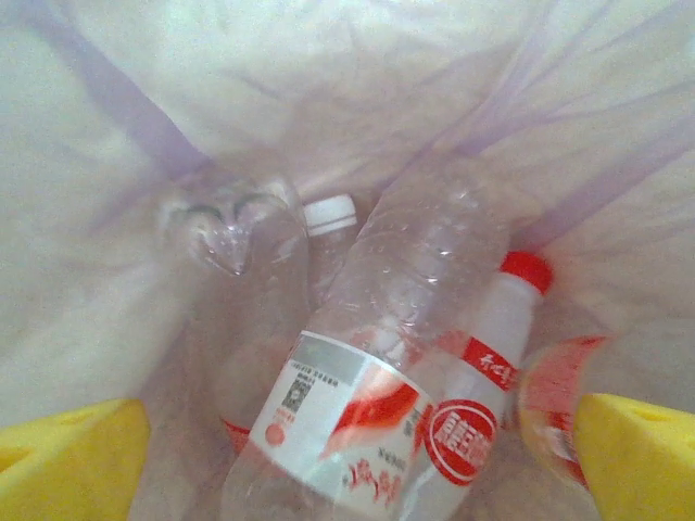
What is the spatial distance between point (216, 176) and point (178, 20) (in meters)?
0.073

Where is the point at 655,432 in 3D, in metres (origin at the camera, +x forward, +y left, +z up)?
(0.070, -0.050, -0.029)

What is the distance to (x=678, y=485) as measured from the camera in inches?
2.54

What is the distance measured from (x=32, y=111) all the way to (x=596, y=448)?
0.159 m

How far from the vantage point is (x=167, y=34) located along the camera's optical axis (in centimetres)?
12.5

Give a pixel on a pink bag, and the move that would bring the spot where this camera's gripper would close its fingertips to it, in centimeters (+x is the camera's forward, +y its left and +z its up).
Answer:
[327,88], offset (7.3, 1.1, 10.2)

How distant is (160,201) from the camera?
17.4 cm

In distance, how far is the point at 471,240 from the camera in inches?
7.47

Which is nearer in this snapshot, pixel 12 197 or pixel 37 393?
pixel 12 197

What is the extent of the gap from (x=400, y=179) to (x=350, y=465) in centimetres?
13.1

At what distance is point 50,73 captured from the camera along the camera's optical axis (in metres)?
0.111

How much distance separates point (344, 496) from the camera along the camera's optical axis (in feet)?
0.460

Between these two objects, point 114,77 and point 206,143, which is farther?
point 206,143

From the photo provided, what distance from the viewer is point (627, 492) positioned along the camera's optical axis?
0.251 ft

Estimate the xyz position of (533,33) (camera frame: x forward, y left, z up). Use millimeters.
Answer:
(125, -54, 68)

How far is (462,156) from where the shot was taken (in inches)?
7.44

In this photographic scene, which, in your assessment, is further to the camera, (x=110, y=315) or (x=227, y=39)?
(x=110, y=315)

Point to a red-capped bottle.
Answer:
(494,359)

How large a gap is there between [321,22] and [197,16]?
3.9 centimetres

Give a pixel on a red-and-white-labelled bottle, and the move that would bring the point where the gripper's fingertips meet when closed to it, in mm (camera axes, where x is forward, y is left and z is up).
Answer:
(358, 417), offset (55, -1, -19)
